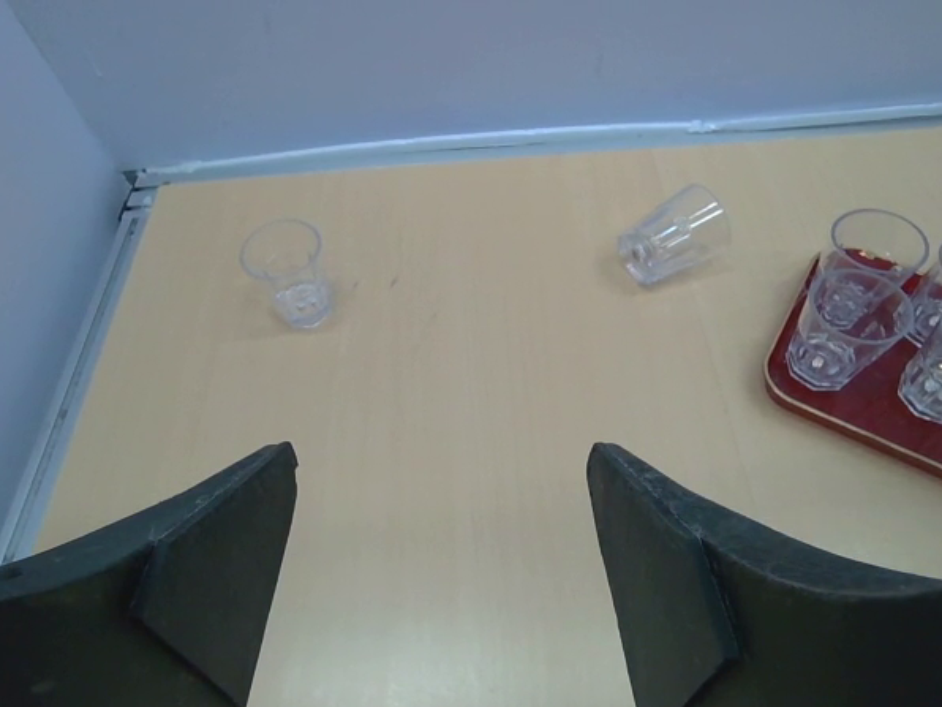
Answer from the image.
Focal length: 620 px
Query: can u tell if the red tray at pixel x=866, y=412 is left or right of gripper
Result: Right
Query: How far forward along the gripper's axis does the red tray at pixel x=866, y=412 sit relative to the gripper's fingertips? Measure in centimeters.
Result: About 18.0 centimeters
